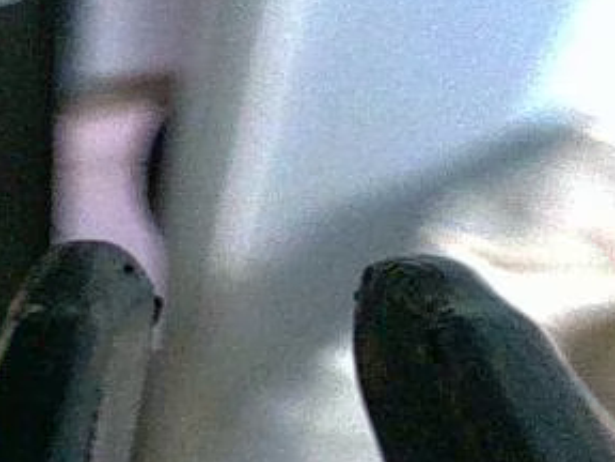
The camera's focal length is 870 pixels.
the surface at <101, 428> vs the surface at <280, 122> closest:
surface at <101, 428>
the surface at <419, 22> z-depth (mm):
301
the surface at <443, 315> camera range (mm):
81
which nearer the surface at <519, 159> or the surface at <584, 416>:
surface at <584, 416>
